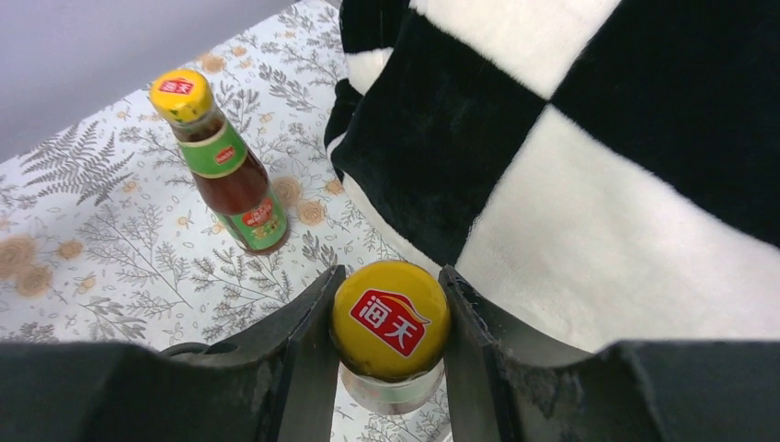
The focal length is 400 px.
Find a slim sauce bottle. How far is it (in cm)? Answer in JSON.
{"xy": [228, 170], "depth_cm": 27.4}
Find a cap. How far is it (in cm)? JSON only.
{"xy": [391, 312], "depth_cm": 10.3}
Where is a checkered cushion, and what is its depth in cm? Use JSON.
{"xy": [554, 131], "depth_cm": 19.8}
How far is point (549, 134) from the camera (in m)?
0.199
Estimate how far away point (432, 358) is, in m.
0.102
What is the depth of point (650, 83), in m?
0.175
